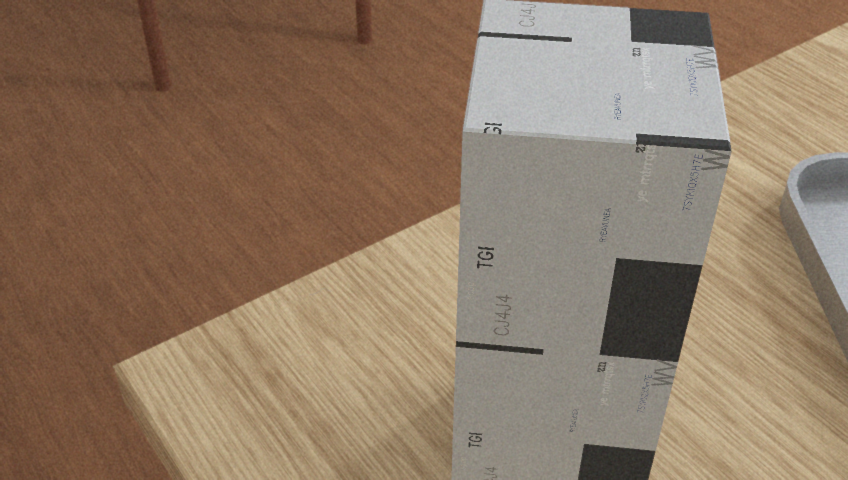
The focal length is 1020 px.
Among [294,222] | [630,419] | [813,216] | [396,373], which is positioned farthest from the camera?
[294,222]

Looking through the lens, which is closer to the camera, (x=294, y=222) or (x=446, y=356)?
(x=446, y=356)

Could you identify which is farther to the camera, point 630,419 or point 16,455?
point 16,455

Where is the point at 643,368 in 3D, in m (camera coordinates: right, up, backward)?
(0.071, -0.041, -0.328)

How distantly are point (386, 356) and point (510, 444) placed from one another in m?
0.113

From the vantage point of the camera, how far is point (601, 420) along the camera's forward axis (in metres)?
0.348

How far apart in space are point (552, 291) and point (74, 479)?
101.7cm

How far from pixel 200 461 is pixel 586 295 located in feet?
0.639

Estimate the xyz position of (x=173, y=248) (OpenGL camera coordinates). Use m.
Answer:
(-0.363, -0.012, -1.481)

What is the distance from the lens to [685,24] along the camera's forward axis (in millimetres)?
315

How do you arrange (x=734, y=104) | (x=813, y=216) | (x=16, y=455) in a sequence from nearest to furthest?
(x=813, y=216), (x=734, y=104), (x=16, y=455)

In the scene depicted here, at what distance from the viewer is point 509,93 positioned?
28.7cm

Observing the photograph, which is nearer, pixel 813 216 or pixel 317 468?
pixel 317 468

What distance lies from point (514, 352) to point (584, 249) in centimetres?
5.1

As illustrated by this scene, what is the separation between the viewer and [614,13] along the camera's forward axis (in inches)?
12.58

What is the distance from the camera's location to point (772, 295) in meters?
0.493

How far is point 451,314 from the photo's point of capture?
0.483 metres

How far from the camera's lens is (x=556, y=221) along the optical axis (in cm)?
29.2

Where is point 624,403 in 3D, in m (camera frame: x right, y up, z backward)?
(0.067, -0.055, -0.341)

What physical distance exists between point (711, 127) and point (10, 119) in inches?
64.81

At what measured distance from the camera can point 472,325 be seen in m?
0.325

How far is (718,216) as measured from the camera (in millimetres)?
536

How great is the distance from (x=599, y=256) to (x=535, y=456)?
0.100 m
